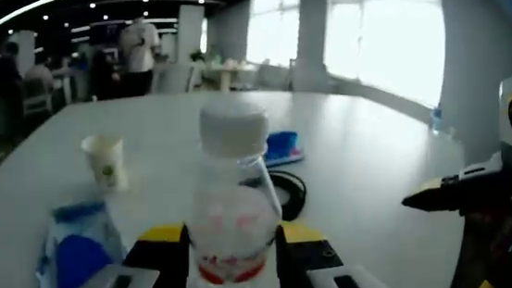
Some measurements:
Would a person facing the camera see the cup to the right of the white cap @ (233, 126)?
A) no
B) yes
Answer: B
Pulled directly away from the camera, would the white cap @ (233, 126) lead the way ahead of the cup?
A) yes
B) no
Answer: B
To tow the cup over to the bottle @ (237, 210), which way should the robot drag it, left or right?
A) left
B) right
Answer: B
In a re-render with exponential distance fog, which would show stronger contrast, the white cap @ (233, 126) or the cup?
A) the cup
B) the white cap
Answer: B
